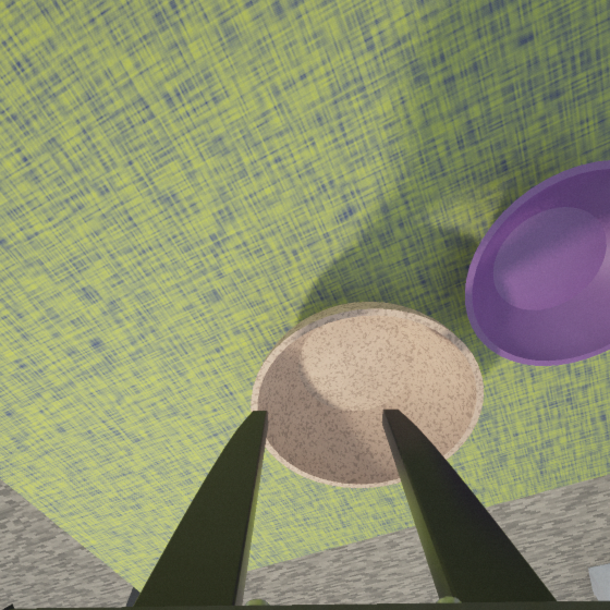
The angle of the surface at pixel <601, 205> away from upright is 48 degrees.
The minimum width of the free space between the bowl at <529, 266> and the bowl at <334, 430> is 0.012 metres.
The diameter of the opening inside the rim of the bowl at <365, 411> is 0.107 metres.
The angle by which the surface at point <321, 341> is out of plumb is 90 degrees.
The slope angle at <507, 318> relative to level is 43 degrees.
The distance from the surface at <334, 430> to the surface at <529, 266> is 0.143 metres.
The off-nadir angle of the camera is 26 degrees.
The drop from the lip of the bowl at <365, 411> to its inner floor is 0.037 metres.
